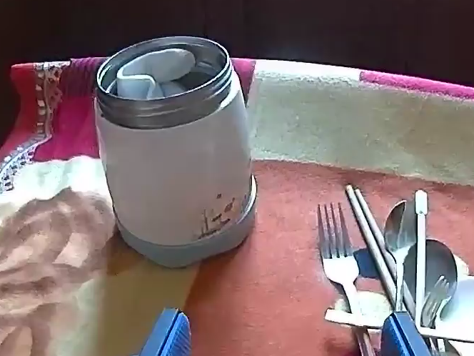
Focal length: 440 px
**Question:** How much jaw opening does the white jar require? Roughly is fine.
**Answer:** 9 centimetres.

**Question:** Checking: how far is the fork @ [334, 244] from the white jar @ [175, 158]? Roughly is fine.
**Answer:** 13 centimetres.

